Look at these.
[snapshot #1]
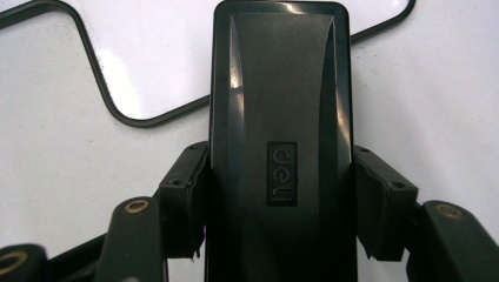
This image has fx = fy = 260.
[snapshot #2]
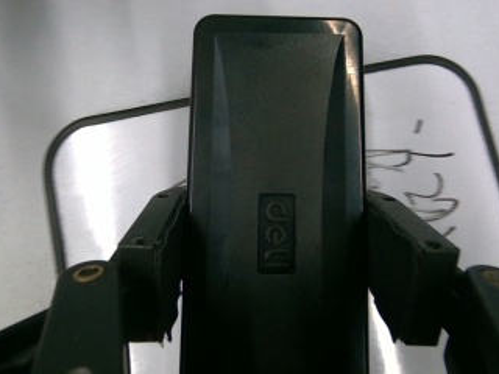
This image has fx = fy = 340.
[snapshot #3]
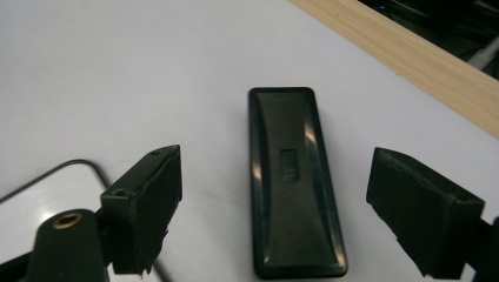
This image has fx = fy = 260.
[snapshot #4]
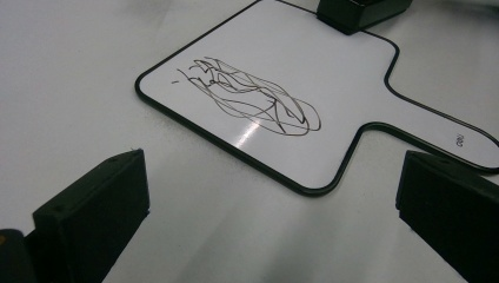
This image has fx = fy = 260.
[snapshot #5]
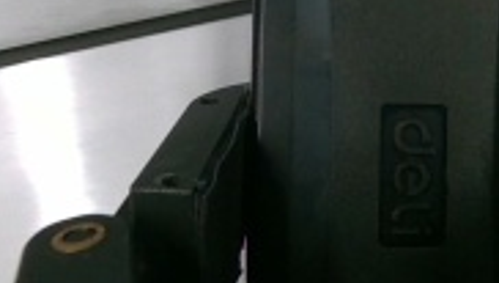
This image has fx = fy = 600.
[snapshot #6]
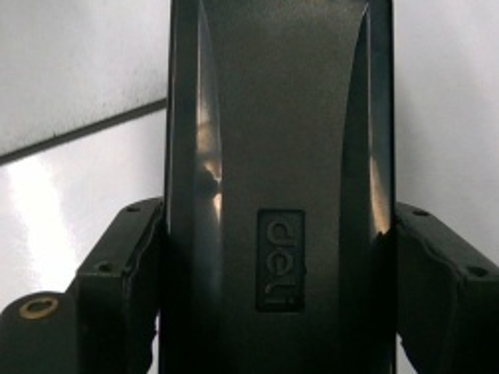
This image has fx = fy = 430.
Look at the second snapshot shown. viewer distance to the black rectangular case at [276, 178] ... 82 mm
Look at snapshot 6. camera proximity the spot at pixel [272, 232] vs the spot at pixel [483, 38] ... the spot at pixel [272, 232]
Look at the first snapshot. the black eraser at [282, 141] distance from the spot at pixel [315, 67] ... 26 mm
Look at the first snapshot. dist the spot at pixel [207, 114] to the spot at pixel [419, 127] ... 100 mm
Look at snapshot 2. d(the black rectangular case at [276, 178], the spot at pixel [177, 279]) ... 33 mm
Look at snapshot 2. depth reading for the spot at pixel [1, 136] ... 121 mm
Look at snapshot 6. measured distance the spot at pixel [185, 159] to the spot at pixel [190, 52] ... 20 mm
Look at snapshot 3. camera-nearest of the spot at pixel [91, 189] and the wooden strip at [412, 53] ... the spot at pixel [91, 189]
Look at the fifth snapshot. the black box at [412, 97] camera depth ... 76 mm
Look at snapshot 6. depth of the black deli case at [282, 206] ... 79 mm
